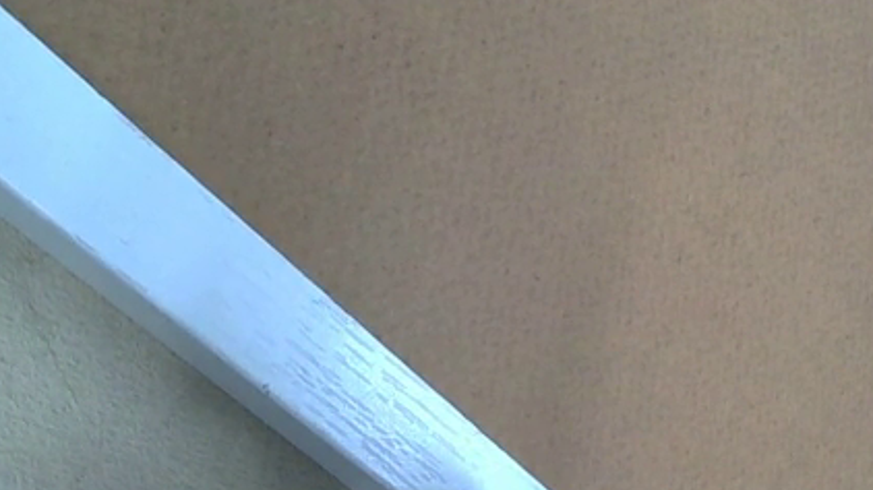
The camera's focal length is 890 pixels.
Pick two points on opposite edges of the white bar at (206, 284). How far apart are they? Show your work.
Actual size ~ 2.3 cm
Endpoints: (164, 340), (250, 229)
Apparent size = sqrt((250 - 164)**2 + (340 - 229)**2) = 140 px
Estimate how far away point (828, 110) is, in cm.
21.7
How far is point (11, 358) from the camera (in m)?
0.136
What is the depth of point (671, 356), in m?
0.195
